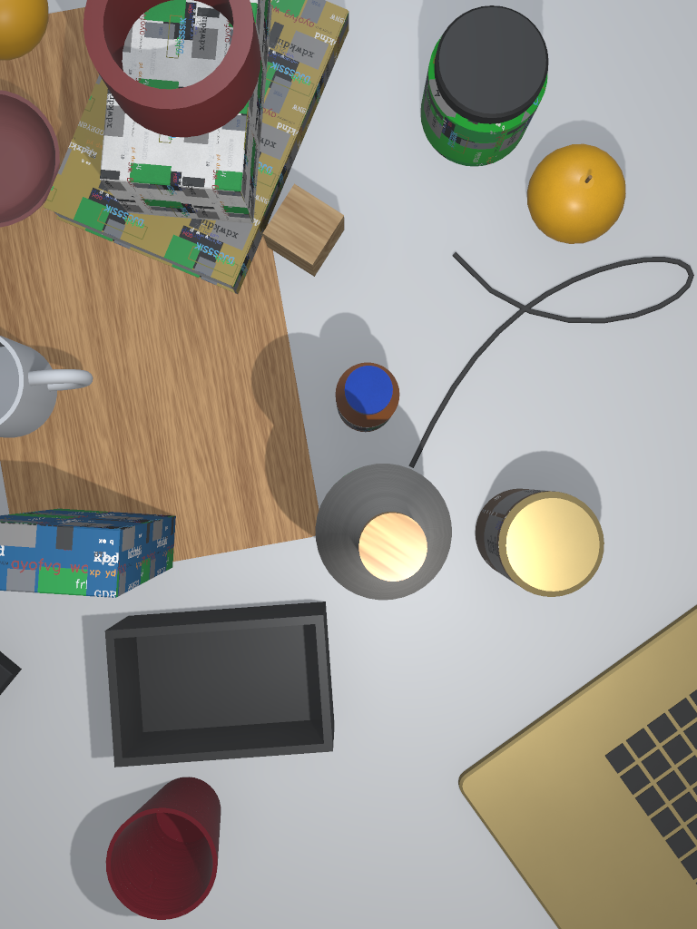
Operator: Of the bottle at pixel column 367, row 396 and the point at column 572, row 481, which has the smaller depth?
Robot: the bottle at pixel column 367, row 396
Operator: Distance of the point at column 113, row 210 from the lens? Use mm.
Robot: 700 mm
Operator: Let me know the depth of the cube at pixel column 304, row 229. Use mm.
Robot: 690 mm
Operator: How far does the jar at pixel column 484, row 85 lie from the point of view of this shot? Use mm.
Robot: 635 mm
